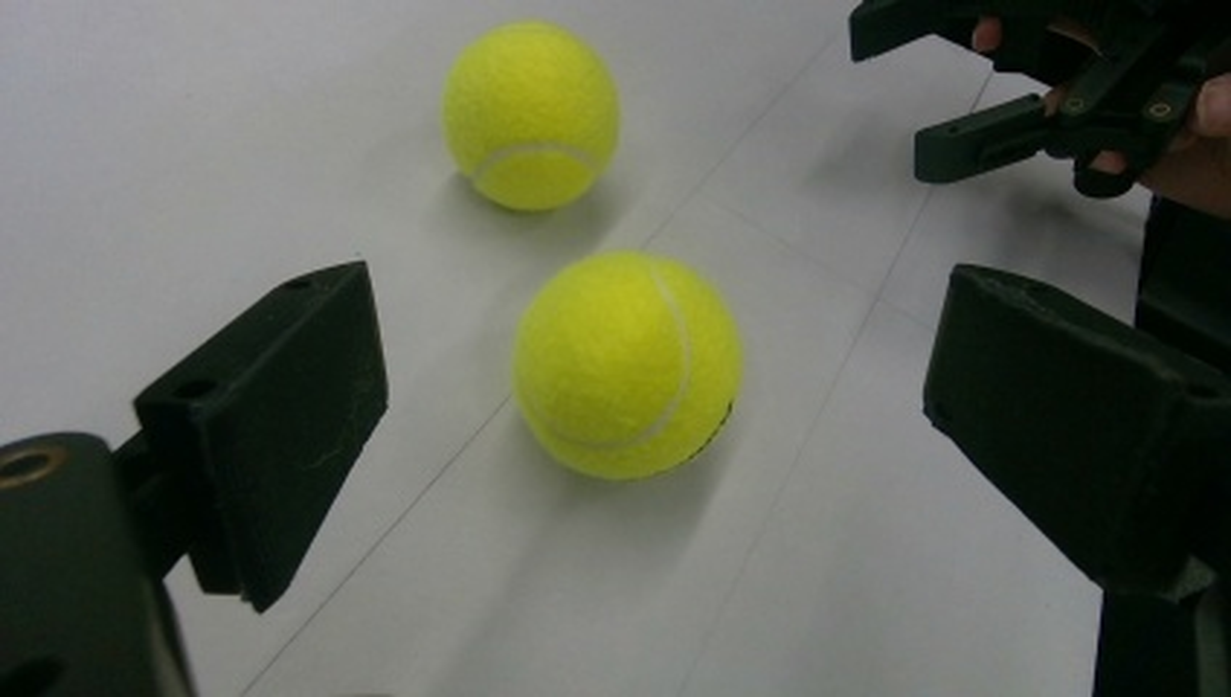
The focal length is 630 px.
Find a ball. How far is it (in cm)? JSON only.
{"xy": [625, 364], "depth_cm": 15.6}
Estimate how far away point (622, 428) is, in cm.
15.9
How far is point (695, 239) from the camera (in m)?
0.27
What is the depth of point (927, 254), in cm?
29.4
